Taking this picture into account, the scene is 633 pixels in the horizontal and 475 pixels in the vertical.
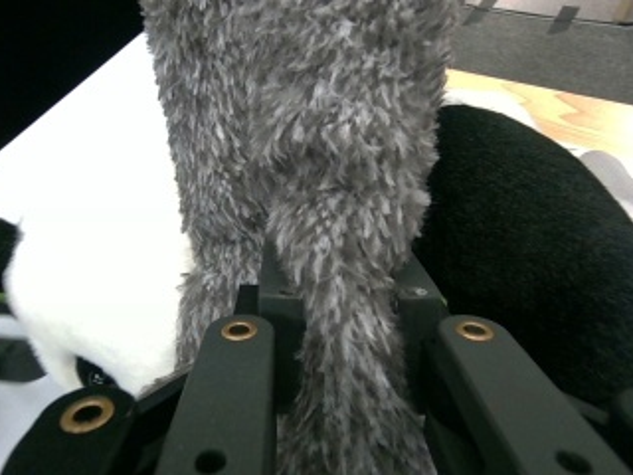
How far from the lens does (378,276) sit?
0.273 ft

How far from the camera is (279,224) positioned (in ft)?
0.29

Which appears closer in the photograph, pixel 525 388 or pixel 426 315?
pixel 525 388

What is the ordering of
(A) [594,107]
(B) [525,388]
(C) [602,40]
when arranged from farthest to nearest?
(C) [602,40]
(A) [594,107]
(B) [525,388]

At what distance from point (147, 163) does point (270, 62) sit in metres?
0.31

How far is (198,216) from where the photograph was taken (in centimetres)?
11.1

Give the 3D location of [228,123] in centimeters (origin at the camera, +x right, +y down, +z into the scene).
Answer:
(-1.9, -2.5, 9.3)

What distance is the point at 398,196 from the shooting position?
0.09 m

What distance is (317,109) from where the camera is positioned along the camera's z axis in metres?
0.08

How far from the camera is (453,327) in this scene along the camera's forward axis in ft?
0.24

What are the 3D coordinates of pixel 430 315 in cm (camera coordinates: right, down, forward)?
(2.1, 1.4, 8.0)

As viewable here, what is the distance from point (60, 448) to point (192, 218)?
0.07m

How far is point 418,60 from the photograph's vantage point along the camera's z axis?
83mm

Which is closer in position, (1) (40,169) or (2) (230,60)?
(2) (230,60)

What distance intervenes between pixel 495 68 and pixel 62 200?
50.04 inches

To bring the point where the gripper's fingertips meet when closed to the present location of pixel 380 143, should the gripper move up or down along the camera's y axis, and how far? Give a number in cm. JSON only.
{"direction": "up", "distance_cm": 2.4}

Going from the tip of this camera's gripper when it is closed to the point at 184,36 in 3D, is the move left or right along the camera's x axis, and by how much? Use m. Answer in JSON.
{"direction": "left", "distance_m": 0.031}

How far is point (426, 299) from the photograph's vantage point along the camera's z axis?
80 mm

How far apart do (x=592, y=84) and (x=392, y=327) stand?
137.9cm

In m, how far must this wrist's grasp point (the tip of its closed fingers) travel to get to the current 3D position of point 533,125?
0.27

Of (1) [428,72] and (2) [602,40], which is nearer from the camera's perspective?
(1) [428,72]

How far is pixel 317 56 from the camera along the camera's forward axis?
8.2 cm

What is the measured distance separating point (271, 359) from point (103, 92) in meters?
0.46

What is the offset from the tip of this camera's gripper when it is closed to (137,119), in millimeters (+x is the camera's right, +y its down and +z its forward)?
(-174, -119, 288)

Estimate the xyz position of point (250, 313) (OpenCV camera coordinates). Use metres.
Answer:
(-0.013, 0.015, 0.084)

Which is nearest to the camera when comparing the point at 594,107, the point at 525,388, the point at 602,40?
the point at 525,388
